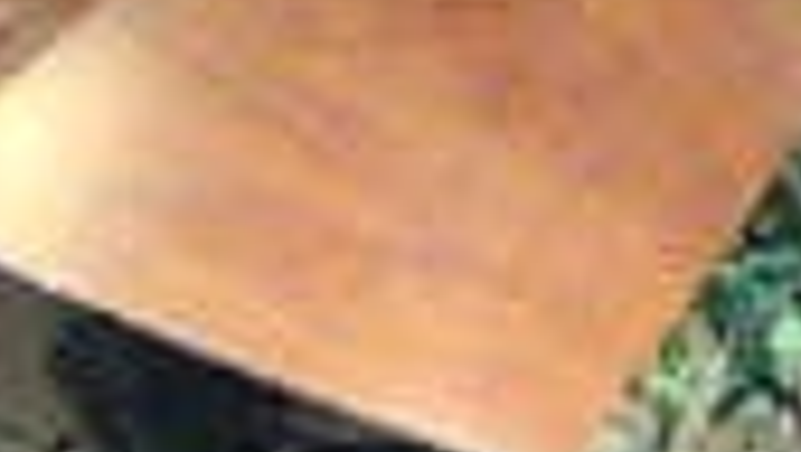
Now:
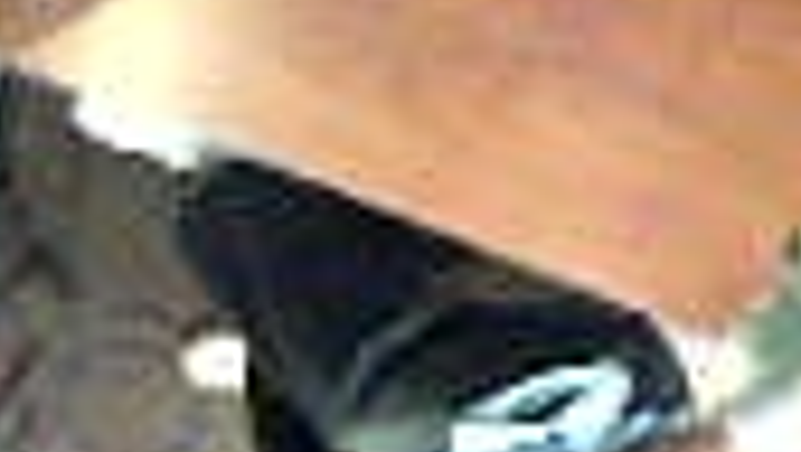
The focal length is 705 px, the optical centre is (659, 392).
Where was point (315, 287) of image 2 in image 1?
[181, 429]
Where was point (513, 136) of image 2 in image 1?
[365, 312]
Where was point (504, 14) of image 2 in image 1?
[368, 212]
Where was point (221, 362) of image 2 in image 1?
out of view
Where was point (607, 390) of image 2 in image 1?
out of view
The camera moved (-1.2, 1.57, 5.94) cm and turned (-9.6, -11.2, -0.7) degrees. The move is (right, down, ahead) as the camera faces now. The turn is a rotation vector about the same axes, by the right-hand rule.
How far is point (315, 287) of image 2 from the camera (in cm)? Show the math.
Match in image 1: (181, 429)
Lens distortion: too large to triangulate
Depth by eye ≈ 63.4 cm
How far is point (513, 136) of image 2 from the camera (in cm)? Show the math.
Match in image 1: (365, 312)
Lens distortion: too large to triangulate
Depth by eye ≈ 32.8 cm
